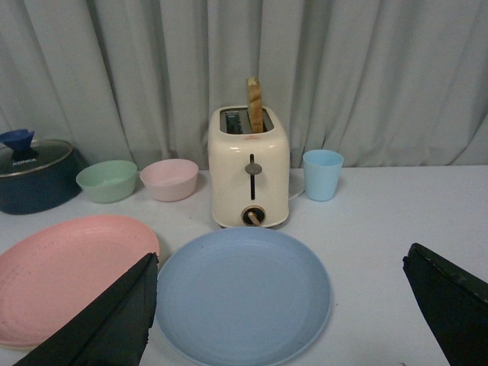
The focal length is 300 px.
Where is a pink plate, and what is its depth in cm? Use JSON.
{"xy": [55, 271], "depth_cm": 45.4}
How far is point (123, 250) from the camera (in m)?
0.491
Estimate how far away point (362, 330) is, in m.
0.362
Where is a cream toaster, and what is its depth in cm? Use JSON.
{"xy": [248, 162], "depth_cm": 45.6}
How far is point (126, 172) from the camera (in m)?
0.684
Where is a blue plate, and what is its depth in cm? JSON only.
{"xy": [245, 291], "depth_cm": 41.4}
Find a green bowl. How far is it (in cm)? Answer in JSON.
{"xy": [102, 178], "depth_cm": 67.7}
